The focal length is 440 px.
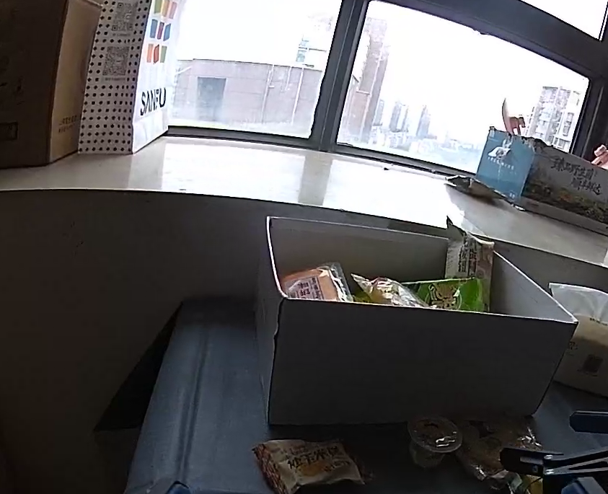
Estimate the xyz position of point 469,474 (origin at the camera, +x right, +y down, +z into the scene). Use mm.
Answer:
(137, 188, 317)

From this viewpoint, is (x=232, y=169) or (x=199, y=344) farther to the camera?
(x=232, y=169)

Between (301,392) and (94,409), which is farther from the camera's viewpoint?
(94,409)

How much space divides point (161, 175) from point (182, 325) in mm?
225

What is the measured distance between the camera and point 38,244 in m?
0.52

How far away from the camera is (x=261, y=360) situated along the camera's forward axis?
42.5 centimetres

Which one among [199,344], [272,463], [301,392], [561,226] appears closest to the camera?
[272,463]

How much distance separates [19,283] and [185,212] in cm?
27.0

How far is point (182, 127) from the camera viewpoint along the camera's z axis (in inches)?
40.60

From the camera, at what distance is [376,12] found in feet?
3.20

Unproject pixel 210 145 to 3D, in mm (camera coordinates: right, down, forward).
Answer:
(-198, -217, 903)

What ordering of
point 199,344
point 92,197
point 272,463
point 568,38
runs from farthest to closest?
1. point 568,38
2. point 92,197
3. point 199,344
4. point 272,463

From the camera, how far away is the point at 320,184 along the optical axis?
2.186ft

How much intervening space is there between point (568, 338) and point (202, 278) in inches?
16.92

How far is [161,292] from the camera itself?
0.56 meters

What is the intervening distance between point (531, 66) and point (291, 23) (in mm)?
629

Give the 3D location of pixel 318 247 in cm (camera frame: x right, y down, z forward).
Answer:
(1.7, 0.1, 51.8)

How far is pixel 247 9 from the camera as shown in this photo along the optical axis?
965mm

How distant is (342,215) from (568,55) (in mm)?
926

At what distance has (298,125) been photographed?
1074 mm

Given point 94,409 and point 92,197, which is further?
point 94,409

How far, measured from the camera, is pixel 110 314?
55.9 centimetres

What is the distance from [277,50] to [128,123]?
0.44m
